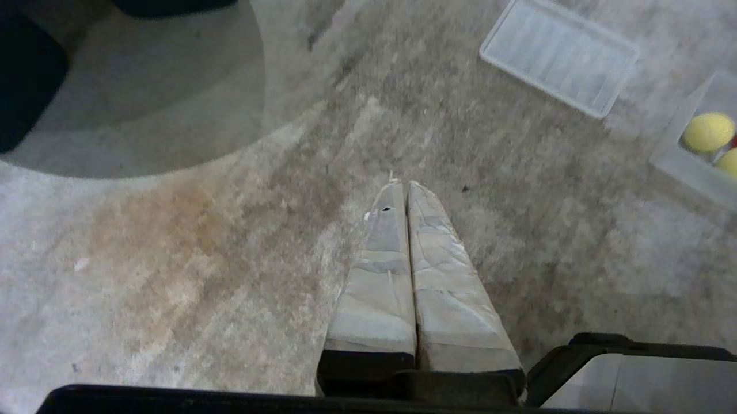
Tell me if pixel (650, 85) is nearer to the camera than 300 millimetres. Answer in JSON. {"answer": false}
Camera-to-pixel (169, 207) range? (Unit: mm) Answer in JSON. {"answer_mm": 668}
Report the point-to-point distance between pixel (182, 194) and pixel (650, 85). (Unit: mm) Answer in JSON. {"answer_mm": 913}
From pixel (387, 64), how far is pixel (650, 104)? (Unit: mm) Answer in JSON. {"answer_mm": 513}
